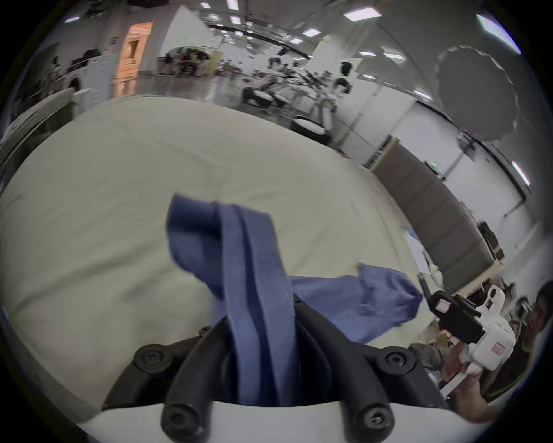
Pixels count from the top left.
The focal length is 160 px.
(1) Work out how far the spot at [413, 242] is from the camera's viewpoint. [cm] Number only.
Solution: 65
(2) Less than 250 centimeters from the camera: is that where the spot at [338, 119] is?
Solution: No.
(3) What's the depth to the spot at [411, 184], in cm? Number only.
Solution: 85
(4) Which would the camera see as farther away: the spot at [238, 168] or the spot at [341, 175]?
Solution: spot at [341, 175]
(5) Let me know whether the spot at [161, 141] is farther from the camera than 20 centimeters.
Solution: Yes.
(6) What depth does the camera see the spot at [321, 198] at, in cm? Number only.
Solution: 48
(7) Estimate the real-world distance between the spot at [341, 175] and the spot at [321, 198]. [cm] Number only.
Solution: 35
